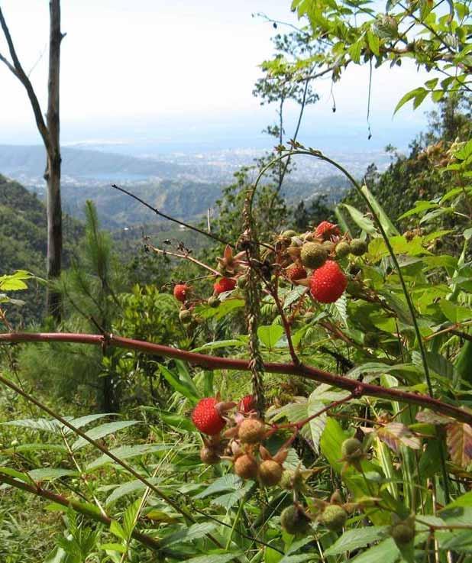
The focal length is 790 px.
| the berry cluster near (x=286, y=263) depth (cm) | 38.9 |
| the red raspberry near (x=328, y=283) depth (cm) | 36.1 |
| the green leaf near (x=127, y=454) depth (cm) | 44.8 |
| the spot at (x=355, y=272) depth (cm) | 44.8 |
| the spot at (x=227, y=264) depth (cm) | 33.9 |
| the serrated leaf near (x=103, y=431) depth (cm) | 44.5 |
